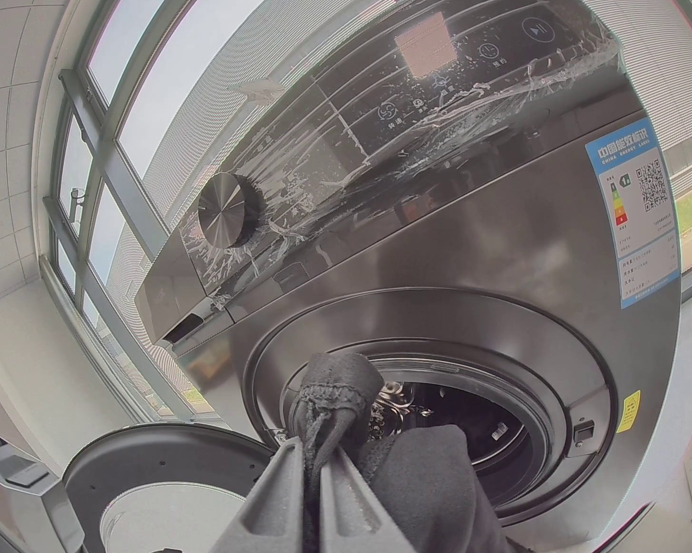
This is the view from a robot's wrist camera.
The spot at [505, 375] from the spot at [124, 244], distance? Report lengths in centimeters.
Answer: 205.7 cm
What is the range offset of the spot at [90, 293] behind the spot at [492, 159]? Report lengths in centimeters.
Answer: 148.2 cm
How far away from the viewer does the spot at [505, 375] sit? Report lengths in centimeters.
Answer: 17.8 cm
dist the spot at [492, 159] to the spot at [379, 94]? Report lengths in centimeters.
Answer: 7.2 cm
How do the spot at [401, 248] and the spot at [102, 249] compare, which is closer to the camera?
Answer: the spot at [401, 248]
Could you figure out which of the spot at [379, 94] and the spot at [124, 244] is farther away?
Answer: the spot at [124, 244]
